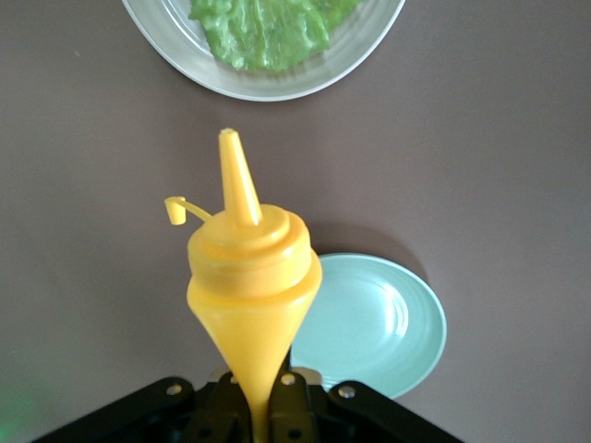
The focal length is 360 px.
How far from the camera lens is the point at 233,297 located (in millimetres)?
99

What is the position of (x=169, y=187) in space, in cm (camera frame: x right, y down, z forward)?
(-11.5, -3.2, 32.0)

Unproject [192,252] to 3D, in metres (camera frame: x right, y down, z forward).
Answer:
(-0.031, 0.009, 0.105)

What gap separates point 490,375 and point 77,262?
18.21 inches

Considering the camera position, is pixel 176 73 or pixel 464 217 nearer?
pixel 176 73

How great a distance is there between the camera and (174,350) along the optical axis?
1.330ft

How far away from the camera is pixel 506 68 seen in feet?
0.872

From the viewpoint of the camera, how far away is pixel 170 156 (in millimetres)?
307

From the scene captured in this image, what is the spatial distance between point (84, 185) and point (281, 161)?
181 millimetres

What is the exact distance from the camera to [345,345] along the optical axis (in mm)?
382

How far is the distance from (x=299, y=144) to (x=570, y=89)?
211 mm

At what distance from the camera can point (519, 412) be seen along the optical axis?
1.389 ft

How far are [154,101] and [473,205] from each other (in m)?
0.284

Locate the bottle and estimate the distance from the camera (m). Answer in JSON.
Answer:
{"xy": [249, 278], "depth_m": 0.098}

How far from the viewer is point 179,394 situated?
0.351ft

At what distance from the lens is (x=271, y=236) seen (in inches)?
4.05

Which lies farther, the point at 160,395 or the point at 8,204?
the point at 8,204

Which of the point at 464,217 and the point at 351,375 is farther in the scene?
the point at 351,375
